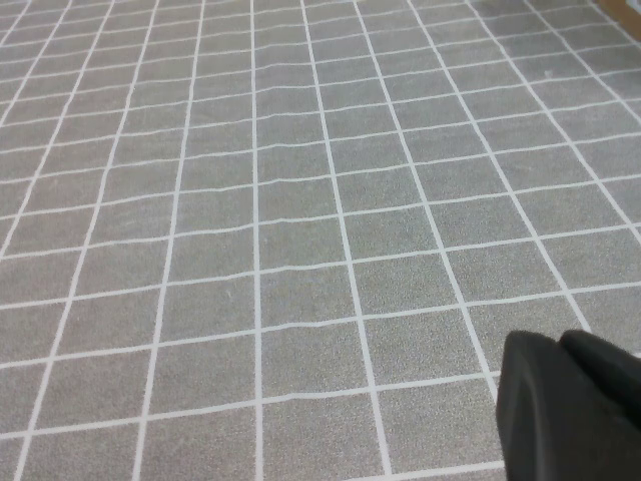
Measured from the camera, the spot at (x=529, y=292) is 0.292 meters away.
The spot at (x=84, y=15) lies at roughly 0.559 meters from the camera.
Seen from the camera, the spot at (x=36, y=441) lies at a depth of 0.238 meters.
